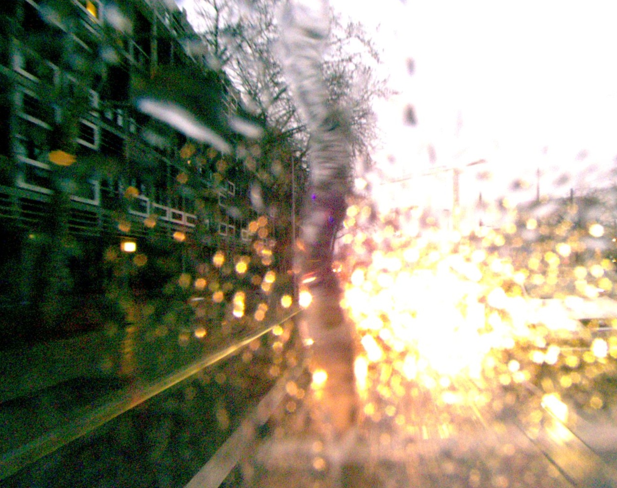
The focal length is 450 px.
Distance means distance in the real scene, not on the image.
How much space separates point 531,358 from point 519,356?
0.30 meters

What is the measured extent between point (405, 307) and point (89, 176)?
1922 cm

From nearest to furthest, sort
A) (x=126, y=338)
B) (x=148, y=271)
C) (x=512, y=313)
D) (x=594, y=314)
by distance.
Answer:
1. (x=594, y=314)
2. (x=512, y=313)
3. (x=126, y=338)
4. (x=148, y=271)

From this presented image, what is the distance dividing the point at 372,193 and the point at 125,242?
39007 millimetres

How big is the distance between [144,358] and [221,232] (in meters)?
31.7

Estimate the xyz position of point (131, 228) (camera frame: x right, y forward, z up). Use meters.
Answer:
(-8.77, 25.57, 0.68)

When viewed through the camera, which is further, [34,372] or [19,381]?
[34,372]

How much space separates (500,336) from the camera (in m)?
8.65

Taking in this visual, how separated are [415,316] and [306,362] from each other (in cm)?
355

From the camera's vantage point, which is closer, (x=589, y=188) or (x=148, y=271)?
(x=589, y=188)

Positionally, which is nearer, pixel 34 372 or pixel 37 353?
pixel 34 372

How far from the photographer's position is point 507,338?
814 centimetres

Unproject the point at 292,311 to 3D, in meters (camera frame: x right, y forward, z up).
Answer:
(-0.46, 18.70, -2.79)

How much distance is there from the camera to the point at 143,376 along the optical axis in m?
7.35

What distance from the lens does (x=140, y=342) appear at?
11238 mm

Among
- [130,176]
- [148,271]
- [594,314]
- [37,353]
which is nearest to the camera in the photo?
[594,314]

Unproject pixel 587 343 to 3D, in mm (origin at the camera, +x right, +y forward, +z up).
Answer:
(4650, 6583, -1628)

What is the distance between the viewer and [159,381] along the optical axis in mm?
7006

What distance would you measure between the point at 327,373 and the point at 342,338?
171 inches

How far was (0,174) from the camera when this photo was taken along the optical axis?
1864 centimetres

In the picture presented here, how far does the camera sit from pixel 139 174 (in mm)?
29119

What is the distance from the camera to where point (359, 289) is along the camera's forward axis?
11228 mm

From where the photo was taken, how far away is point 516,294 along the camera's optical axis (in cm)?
816
